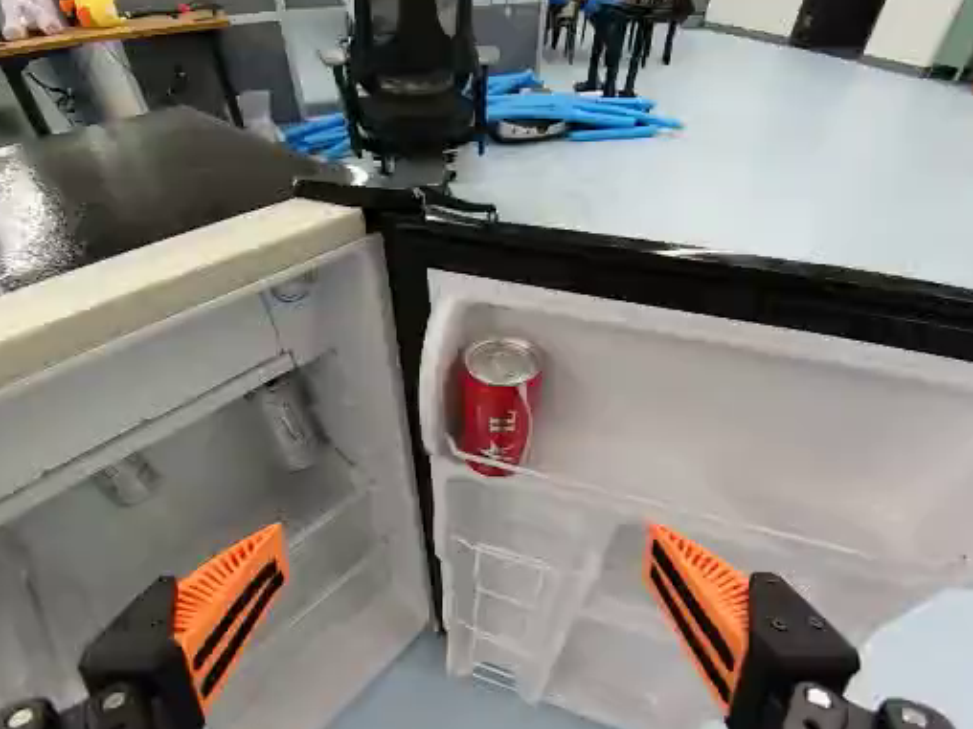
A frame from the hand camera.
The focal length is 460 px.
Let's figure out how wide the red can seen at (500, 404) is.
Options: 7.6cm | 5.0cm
5.0cm
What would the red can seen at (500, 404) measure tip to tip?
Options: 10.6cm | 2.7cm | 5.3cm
10.6cm
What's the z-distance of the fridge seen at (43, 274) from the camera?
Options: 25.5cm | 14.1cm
25.5cm
